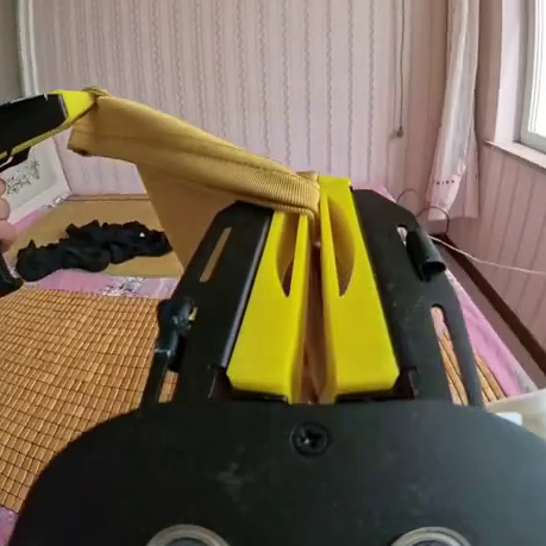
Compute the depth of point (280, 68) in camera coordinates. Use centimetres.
151.4 centimetres

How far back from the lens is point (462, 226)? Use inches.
77.5 inches

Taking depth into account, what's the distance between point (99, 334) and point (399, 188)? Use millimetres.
1763 millimetres

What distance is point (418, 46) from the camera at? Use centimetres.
136.0 centimetres

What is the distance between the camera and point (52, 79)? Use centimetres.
162.6 centimetres

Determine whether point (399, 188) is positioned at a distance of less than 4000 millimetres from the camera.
Yes

